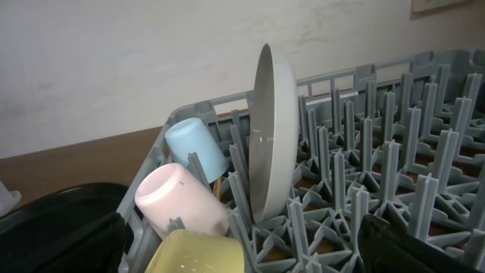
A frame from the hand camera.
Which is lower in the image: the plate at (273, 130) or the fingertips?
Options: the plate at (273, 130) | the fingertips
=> the fingertips
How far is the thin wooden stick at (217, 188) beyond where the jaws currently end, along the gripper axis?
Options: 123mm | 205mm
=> 205mm
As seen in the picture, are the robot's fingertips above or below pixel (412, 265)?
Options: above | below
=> above
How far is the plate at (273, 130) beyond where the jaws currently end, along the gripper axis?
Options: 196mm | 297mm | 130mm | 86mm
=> 86mm
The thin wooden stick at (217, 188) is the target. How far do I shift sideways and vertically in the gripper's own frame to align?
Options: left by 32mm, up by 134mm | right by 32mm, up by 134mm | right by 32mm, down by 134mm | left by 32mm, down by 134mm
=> left by 32mm, down by 134mm
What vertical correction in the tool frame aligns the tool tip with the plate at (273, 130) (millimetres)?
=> up by 4mm
